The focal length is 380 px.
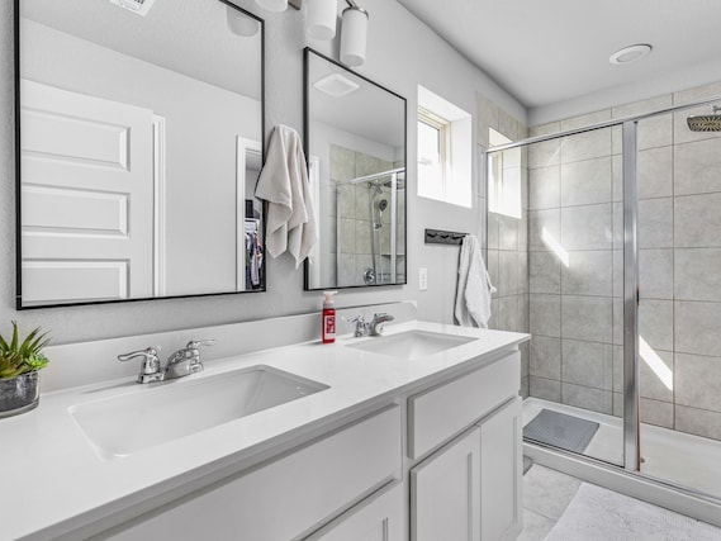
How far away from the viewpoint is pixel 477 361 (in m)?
1.20

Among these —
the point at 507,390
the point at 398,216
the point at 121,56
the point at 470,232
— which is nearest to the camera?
the point at 121,56

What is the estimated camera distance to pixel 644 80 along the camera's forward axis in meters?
2.55

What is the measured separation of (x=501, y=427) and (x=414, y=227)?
3.21 ft

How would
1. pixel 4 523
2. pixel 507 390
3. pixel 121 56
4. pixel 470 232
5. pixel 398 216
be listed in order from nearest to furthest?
pixel 4 523 → pixel 121 56 → pixel 507 390 → pixel 398 216 → pixel 470 232

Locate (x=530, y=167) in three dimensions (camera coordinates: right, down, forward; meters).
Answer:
(1.12, -0.68, 2.51)

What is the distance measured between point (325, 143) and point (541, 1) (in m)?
1.33

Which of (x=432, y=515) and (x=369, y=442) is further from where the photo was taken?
(x=432, y=515)

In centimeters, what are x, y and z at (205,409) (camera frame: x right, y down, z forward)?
(-38, 34, 95)

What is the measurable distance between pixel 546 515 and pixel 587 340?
3.51 feet

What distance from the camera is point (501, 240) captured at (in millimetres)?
2529

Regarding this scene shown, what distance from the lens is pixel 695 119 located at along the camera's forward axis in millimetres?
2220

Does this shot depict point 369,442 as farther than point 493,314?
No

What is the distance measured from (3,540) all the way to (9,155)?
777mm

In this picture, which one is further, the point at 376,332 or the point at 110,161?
the point at 376,332

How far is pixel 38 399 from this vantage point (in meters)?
0.78

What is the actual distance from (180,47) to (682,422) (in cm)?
324

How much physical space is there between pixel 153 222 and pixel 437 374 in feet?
2.78

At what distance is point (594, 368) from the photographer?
2.32 m

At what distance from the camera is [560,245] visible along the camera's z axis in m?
2.40

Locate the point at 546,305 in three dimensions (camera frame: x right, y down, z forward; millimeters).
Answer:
(1228, 234, 2507)

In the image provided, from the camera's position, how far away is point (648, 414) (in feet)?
8.08

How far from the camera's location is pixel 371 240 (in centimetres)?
168
